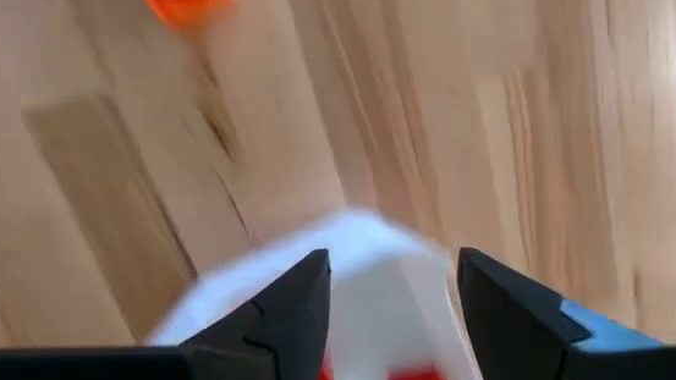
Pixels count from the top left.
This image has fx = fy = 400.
- Estimate the camera's range to the spot at column 361, row 253. Tell me briefly.
- The spot at column 361, row 253 sits about 22.4 centimeters away.
- What distance separates the spot at column 393, row 147 from the spot at column 114, row 204? Tell me briefly.
- Best guess: 14.5 centimeters.
- How far does the camera sit from the spot at column 114, row 204? Tell me briefly.
- It's 20.1 centimeters away.
- What distance is the spot at column 393, row 147 from the camera at? Tell me briefly.
- The spot at column 393, row 147 sits about 21.6 centimeters away.
- Need depth of the spot at column 493, row 75 from the camera. Tell me briefly.
- The spot at column 493, row 75 sits about 21.7 centimeters away.
- Which is farther out, the spot at column 528, row 259 or the spot at column 349, row 150? Tell me briefly.
- Looks like the spot at column 528, row 259.
- the depth at the spot at column 253, row 44? Tell me briefly.
- Approximately 19.5 centimeters.
